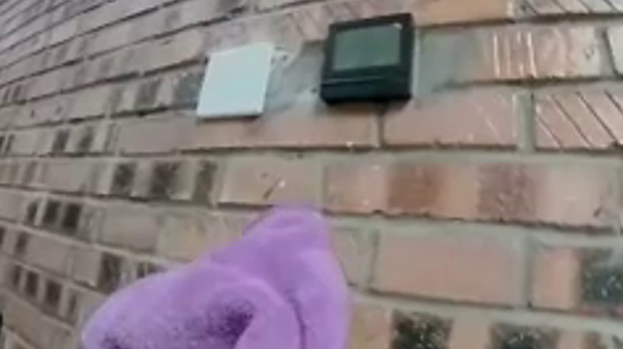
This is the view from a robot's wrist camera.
i wonder if the panel is wider than 0.2 m
Return a boolean.

False

distance camera the cloth
Answer in m. A rough figure will do. Number only.

0.11

